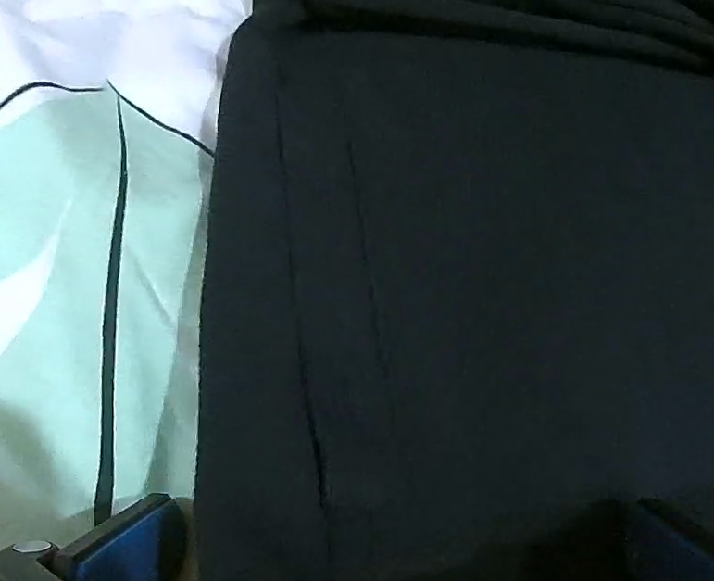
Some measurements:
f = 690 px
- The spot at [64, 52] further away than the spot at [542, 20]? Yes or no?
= No
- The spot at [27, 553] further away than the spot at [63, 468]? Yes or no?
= No
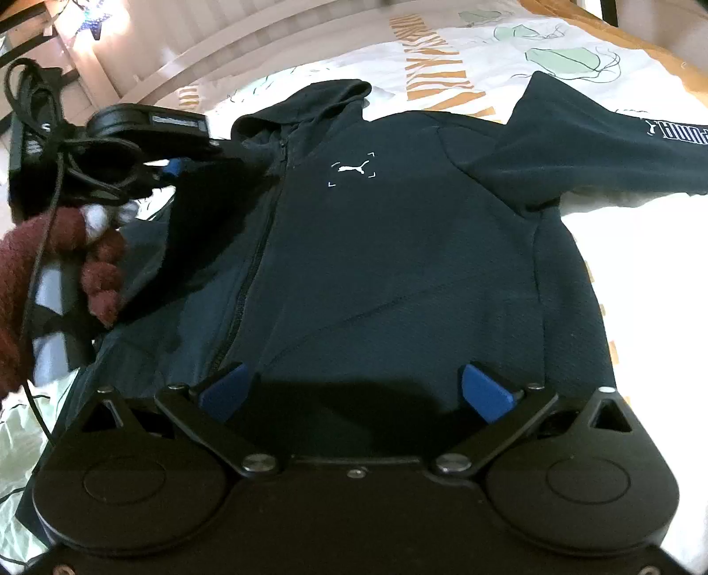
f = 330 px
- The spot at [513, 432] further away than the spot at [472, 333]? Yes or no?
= No
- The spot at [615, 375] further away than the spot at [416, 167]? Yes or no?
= No
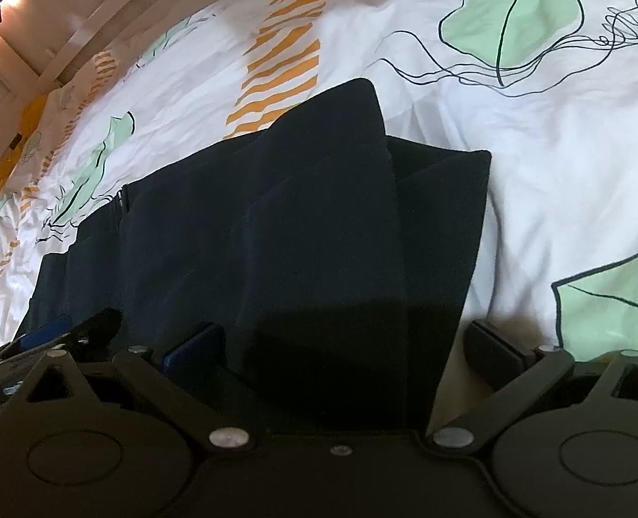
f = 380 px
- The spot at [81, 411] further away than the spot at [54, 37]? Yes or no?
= No
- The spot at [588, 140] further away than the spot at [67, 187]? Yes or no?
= No
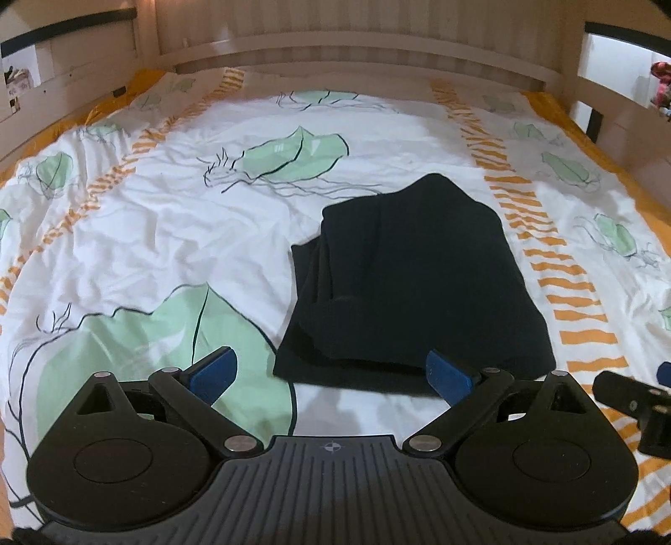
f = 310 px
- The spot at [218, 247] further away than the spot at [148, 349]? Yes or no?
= Yes
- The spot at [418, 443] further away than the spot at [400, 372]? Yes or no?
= No
